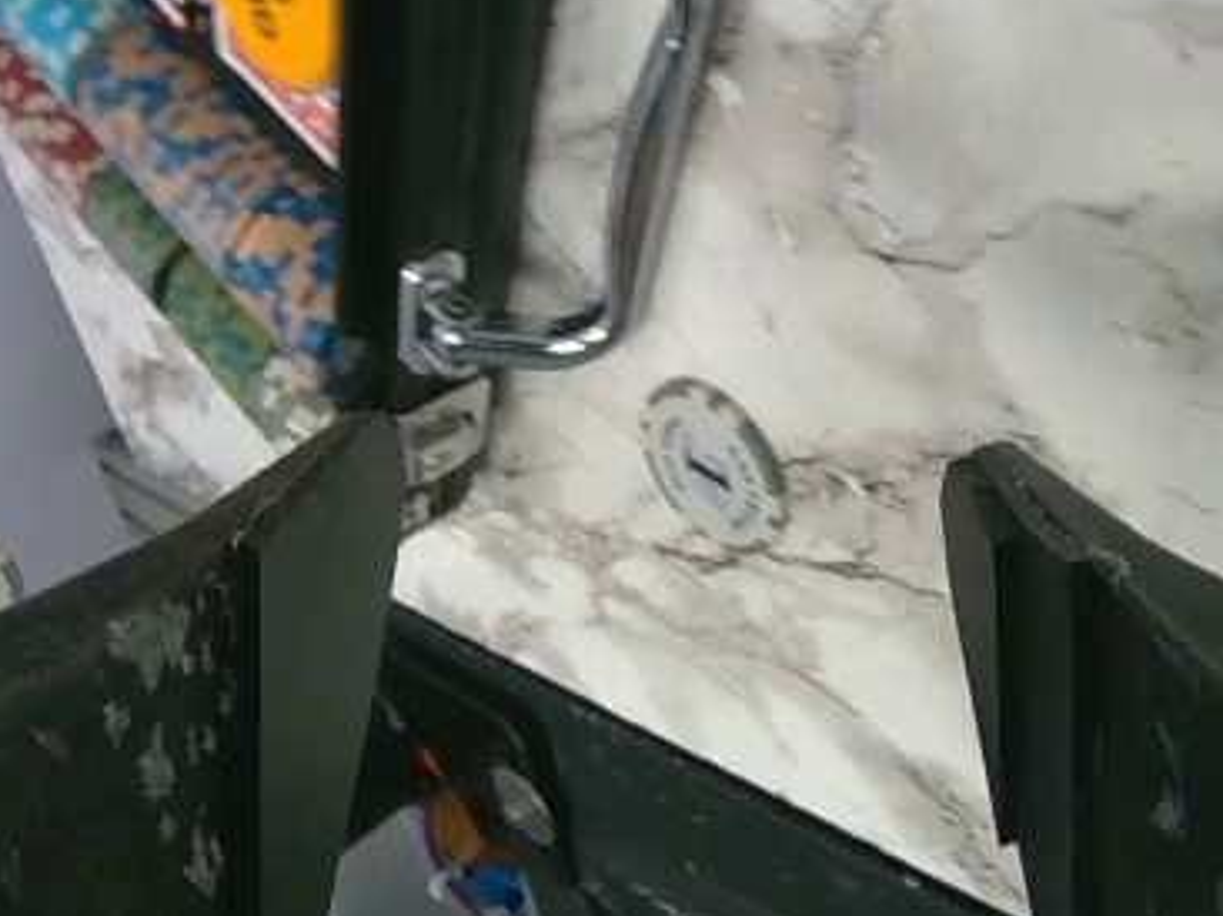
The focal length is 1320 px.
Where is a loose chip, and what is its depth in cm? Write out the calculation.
Pixel: (713, 463)
Edges: (659, 390), (768, 542)
Apparent size = √((768 − 659)² + (542 − 390)²) = 187 px
Actual size ≈ 3.8 cm
Depth = focal length × actual size / apparent size = 1320 × 3.8 / 187 = 26.8 cm
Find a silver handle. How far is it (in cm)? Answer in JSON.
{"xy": [653, 148], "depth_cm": 23.2}
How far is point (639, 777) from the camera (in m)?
0.371
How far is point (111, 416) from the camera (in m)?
0.675
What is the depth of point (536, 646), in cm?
38.3
